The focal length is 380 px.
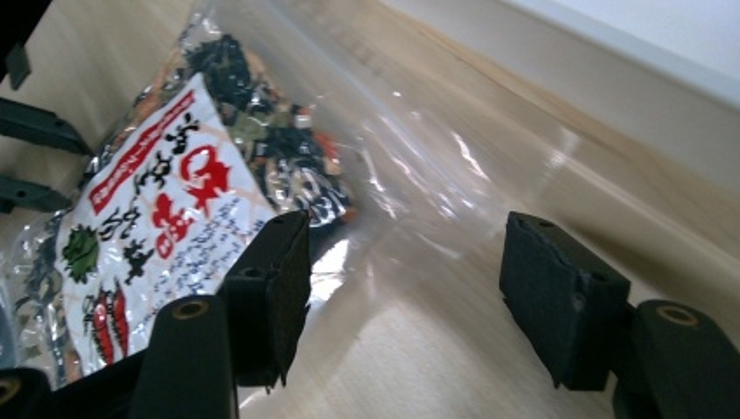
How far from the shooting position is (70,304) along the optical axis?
0.18 meters

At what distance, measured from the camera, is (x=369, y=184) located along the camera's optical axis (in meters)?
0.14

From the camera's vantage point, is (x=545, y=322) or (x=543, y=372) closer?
(x=545, y=322)

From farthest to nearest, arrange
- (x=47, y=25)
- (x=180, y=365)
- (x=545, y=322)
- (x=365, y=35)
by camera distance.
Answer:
(x=47, y=25) > (x=365, y=35) > (x=545, y=322) > (x=180, y=365)

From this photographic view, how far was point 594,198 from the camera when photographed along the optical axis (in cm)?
10.4

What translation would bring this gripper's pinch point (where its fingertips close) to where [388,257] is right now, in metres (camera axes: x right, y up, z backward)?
(-0.002, -0.008, -0.016)

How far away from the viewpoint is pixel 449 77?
0.432 ft

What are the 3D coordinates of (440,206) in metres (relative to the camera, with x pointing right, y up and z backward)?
(0.023, 0.001, -0.124)

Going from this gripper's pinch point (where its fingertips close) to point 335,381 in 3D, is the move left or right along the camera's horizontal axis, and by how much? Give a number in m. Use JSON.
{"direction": "left", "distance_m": 0.020}

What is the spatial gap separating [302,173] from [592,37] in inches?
3.95

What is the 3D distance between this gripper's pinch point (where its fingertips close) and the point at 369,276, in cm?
2.5

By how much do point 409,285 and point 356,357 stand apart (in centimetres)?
3.0

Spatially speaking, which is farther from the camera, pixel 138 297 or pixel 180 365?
pixel 138 297

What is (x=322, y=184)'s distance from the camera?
0.424ft

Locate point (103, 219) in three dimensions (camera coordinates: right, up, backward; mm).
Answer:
(-125, -4, -178)

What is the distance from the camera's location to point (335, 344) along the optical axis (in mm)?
131

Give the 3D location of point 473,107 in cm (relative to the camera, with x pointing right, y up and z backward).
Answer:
(3.5, 3.4, -12.5)

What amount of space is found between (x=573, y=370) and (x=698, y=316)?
0.072ft

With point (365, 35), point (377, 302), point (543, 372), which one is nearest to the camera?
point (543, 372)

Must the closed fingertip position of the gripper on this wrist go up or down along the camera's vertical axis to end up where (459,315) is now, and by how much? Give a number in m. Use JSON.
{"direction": "down", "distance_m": 0.023}

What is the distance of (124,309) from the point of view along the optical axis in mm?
159

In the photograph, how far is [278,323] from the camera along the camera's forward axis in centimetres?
7.3

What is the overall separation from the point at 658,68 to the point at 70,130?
242 millimetres

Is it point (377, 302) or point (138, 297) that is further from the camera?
point (138, 297)

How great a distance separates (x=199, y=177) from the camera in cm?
15.1

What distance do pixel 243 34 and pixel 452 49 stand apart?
4.38 inches

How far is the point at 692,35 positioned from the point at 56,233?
0.28 metres
